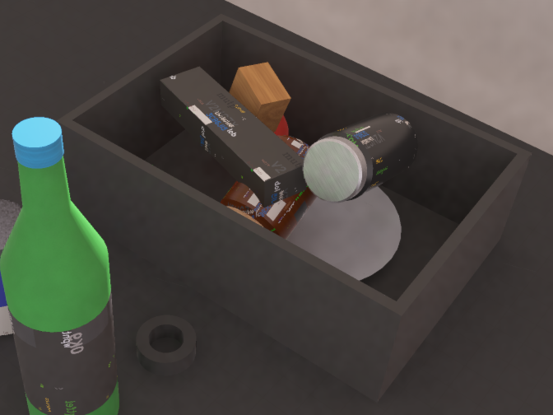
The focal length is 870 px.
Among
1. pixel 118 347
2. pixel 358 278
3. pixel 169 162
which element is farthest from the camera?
pixel 169 162

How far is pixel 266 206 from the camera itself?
2.636 feet

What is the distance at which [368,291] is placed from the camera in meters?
0.704

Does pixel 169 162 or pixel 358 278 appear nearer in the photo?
pixel 358 278

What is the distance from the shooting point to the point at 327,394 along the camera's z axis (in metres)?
0.772

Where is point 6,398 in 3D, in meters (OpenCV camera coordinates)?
(-0.232, 0.165, 0.740)

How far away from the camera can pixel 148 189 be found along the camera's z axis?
0.800 m

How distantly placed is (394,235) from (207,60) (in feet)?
0.975

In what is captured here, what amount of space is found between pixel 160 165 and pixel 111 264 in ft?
0.506

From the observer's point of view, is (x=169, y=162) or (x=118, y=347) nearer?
(x=118, y=347)

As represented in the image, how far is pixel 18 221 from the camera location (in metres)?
0.580

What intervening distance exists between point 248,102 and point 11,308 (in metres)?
0.363

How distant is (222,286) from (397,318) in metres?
0.191

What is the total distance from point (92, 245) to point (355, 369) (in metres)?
0.281

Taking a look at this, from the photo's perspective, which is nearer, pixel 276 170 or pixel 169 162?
pixel 276 170

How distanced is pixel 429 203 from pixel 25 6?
63.2cm

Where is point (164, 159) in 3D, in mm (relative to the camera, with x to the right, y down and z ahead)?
(-126, -54, 979)

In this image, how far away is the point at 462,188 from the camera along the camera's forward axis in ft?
2.990

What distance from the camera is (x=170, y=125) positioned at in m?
0.989

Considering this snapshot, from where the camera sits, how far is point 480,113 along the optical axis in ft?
3.990

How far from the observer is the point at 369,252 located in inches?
34.81

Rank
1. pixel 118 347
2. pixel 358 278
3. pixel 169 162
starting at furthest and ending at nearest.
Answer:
pixel 169 162
pixel 358 278
pixel 118 347

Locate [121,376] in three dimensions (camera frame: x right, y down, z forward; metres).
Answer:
(-0.138, 0.150, 0.767)
